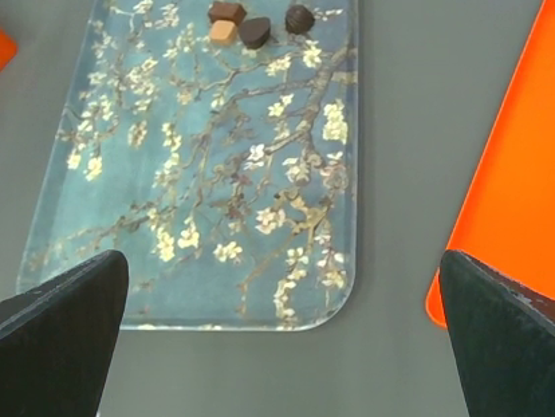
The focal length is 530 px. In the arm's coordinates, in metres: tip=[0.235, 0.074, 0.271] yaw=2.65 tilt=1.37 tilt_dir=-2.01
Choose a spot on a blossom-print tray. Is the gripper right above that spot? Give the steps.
Blossom-print tray: pixel (204, 157)
Going straight down, the gripper lands at: (385, 383)
Error right in the picture: about -0.149 m
Error up in the picture: about 0.204 m
Picture right, in the arm's axes = (cos(yaw), sin(yaw)) = (cos(2.65), sin(2.65)) = (-0.882, 0.472)
Picture up, in the arm's axes = (-sin(yaw), cos(yaw)) = (-0.472, -0.882)
Move = error right * picture right + error up * picture up = -0.149 * (-0.882, 0.472) + 0.204 * (-0.472, -0.882) = (0.035, -0.250) m
Target = tip + move = (0.235, 0.074) + (0.035, -0.250) = (0.270, -0.176) m
Distance to move = sqrt(0.035^2 + (-0.250)^2) = 0.252 m
Lined up (within 0.02 m)? 0.252 >= 0.02, so no
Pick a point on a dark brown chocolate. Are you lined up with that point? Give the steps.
Dark brown chocolate: pixel (255, 31)
Going straight down, the gripper lands at: (385, 383)
Error right in the picture: about -0.096 m
Error up in the picture: about 0.331 m
Picture right, in the arm's axes = (cos(yaw), sin(yaw)) = (cos(2.65), sin(2.65)) = (-0.882, 0.472)
Picture up, in the arm's axes = (-sin(yaw), cos(yaw)) = (-0.472, -0.882)
Move = error right * picture right + error up * picture up = -0.096 * (-0.882, 0.472) + 0.331 * (-0.472, -0.882) = (-0.072, -0.337) m
Target = tip + move = (0.235, 0.074) + (-0.072, -0.337) = (0.163, -0.263) m
Distance to move = sqrt((-0.072)^2 + (-0.337)^2) = 0.345 m
Lined up (within 0.02 m)? 0.345 >= 0.02, so no
